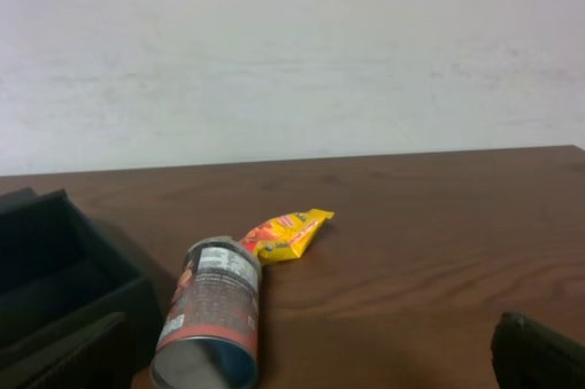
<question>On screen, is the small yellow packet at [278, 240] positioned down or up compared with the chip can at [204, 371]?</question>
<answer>Up</answer>
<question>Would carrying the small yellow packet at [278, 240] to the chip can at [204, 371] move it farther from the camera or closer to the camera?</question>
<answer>Closer</answer>
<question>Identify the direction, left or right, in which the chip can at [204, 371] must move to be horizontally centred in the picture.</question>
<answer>Right</answer>
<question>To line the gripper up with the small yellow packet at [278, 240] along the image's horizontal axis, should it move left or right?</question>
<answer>Left</answer>
